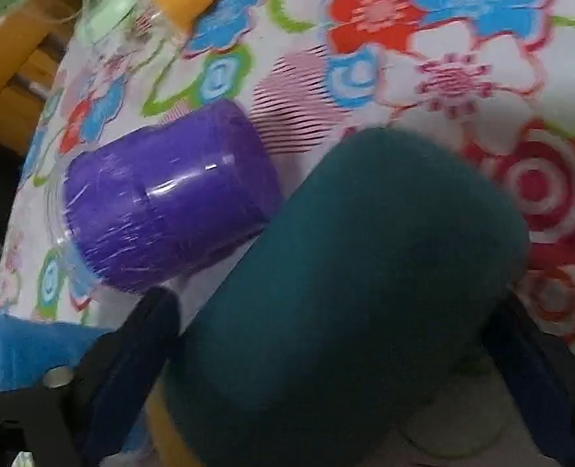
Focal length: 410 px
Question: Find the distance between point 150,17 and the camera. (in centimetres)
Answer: 33.4

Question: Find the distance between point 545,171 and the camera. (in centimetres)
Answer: 11.3

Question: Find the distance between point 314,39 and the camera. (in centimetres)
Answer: 19.2

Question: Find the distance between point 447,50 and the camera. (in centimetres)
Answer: 14.7

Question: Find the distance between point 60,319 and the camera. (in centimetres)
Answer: 25.6

